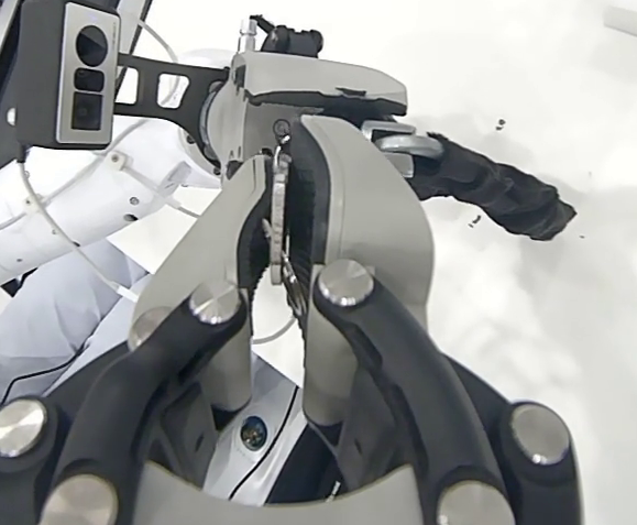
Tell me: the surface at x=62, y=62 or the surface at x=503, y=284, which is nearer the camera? The surface at x=62, y=62
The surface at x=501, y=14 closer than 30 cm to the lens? No
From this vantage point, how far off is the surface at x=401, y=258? Roughly 10.0 cm
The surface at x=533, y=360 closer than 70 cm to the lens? Yes
